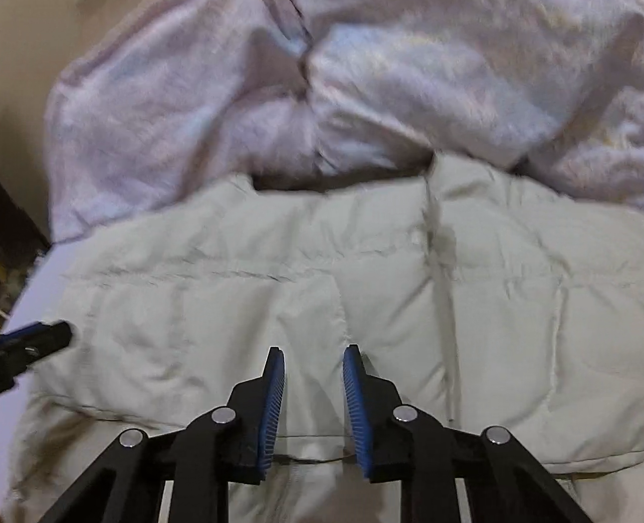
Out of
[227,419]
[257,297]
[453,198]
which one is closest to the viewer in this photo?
[227,419]

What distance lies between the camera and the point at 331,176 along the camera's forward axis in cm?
29.7

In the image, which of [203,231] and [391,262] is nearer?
[391,262]

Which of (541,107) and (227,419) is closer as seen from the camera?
(227,419)

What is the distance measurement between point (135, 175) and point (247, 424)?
407mm

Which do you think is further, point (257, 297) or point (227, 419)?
point (257, 297)

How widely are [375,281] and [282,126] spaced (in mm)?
230

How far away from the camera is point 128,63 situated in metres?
0.290

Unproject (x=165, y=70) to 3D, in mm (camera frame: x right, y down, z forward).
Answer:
(-190, -238, 292)

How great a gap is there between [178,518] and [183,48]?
1.350 feet

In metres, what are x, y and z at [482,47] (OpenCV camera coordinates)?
(0.140, -0.188, 0.194)

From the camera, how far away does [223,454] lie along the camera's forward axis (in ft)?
0.207

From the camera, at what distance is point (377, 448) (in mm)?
66

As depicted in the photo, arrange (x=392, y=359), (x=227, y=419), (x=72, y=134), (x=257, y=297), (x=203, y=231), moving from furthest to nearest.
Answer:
1. (x=72, y=134)
2. (x=203, y=231)
3. (x=257, y=297)
4. (x=392, y=359)
5. (x=227, y=419)

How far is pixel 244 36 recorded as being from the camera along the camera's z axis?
0.260m

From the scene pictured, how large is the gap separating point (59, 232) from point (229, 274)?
55.9 centimetres

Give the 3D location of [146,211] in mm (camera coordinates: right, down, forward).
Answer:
(-244, -72, 380)

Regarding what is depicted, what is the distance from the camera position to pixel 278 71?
0.961ft

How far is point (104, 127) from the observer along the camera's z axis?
0.330 m

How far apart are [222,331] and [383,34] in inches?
11.22

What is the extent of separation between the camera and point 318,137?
0.975 feet

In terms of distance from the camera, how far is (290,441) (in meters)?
0.113

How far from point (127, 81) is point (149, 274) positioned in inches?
12.29
